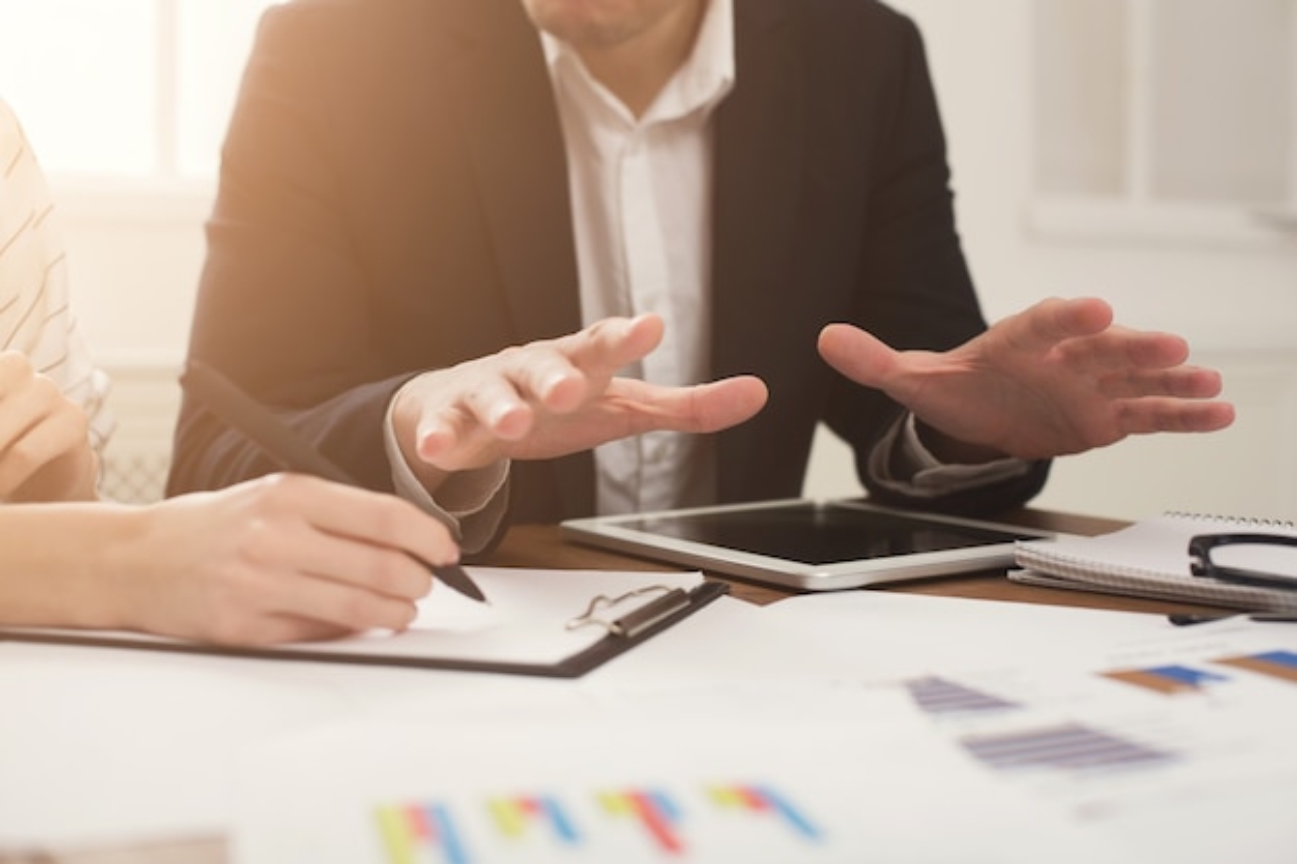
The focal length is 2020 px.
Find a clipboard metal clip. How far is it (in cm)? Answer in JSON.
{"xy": [632, 616], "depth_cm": 77.6}
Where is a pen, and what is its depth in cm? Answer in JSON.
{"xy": [289, 446], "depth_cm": 81.0}
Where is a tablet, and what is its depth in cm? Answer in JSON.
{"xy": [809, 541], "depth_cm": 98.0}
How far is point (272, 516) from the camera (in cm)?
76.8
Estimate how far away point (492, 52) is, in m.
1.364
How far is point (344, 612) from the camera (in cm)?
75.5
